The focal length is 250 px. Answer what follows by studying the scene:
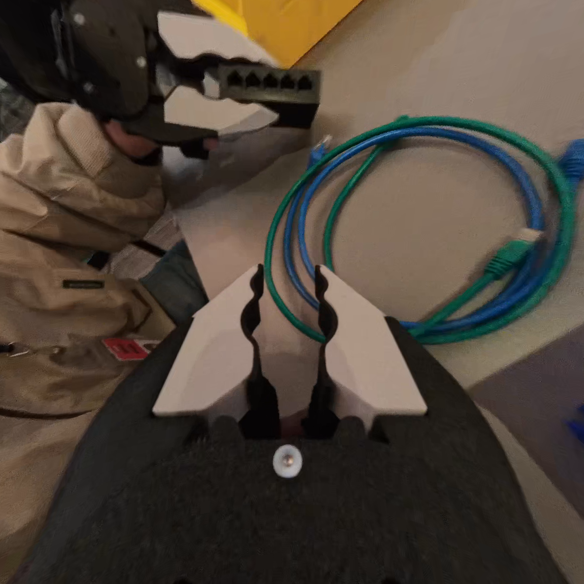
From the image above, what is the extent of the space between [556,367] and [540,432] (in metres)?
0.038

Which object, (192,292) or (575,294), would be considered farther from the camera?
(192,292)

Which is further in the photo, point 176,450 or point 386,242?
point 386,242

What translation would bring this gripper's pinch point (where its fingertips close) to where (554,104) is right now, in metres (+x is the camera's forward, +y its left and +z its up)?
(0.023, -0.189, 0.119)

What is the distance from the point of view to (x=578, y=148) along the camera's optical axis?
0.501ft

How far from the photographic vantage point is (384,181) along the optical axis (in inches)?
8.24

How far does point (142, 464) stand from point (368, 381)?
5.8 centimetres

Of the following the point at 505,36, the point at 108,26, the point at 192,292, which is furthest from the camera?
the point at 192,292

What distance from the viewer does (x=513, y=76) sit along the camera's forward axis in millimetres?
191

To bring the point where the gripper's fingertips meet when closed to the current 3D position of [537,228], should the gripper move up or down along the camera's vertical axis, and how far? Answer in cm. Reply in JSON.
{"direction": "up", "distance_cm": 2.5}

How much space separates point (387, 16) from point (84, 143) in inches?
12.94

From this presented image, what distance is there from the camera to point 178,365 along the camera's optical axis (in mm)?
75

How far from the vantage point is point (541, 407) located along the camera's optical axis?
0.139 metres

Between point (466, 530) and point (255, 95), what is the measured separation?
10.26 inches

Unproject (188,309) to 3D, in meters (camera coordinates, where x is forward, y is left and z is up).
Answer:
(0.366, 0.155, -0.027)

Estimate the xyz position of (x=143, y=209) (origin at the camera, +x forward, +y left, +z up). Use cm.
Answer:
(30.4, 18.4, 10.2)

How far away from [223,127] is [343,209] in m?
0.120

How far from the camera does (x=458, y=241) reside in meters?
0.176

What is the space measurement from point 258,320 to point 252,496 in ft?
0.232

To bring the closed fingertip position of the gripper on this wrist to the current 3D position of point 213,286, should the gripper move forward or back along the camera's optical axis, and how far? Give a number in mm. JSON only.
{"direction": "forward", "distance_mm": 95}

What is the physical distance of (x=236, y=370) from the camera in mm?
73

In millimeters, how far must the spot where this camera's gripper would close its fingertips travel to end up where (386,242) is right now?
91

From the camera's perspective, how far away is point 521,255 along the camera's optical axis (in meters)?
0.147

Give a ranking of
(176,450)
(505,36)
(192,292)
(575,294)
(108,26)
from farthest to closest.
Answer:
(192,292) → (505,36) → (108,26) → (575,294) → (176,450)

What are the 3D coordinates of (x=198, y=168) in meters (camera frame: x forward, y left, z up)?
(0.303, 0.116, 0.153)

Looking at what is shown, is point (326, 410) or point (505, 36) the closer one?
point (326, 410)

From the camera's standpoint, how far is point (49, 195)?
0.259 m
